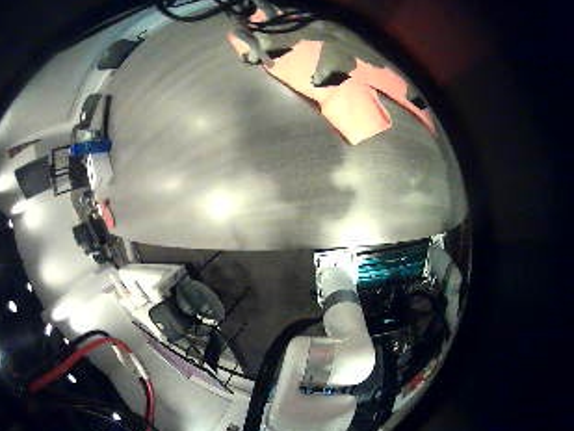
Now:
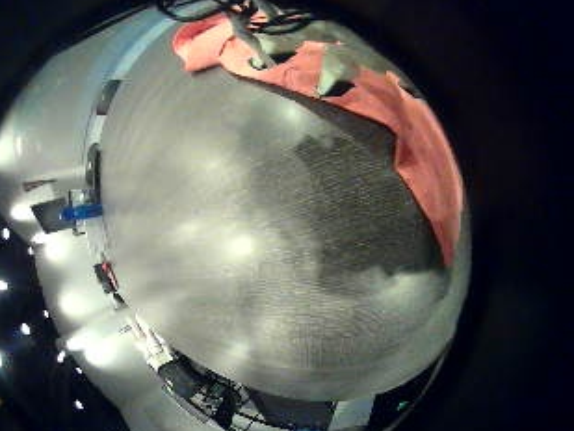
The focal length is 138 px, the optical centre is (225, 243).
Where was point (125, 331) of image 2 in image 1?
[108, 291]
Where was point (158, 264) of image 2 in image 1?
[200, 157]
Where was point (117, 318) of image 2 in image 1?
[100, 279]
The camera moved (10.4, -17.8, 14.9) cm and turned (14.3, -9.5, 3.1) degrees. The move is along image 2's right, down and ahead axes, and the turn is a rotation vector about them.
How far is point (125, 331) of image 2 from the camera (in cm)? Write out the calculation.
Same point in image 1: (108, 291)
Lens distortion: too large to triangulate
Depth ≈ 324.7 cm
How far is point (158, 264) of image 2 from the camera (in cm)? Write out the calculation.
Same point in image 1: (200, 157)
Lens distortion: too large to triangulate
Depth ≈ 23.7 cm
